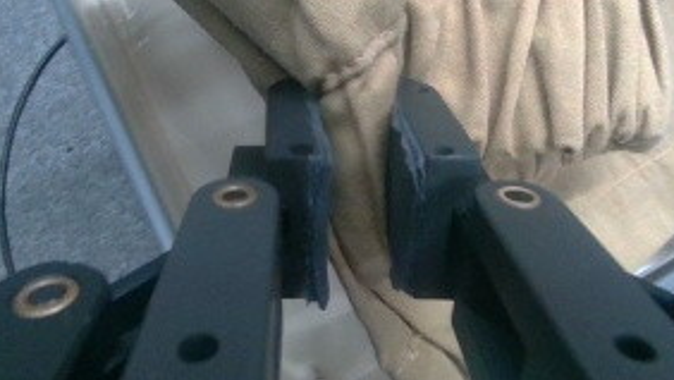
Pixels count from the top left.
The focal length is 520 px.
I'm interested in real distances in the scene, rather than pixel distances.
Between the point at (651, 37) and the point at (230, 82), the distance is 6 inches.
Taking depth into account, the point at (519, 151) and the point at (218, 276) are 4 inches apart.
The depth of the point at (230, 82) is 9 inches.
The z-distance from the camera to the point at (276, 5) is 4 inches.
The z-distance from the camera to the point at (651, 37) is 5 inches.
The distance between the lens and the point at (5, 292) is 2 inches.
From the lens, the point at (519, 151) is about 5 inches away.
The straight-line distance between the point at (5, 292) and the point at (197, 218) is 1 inch.
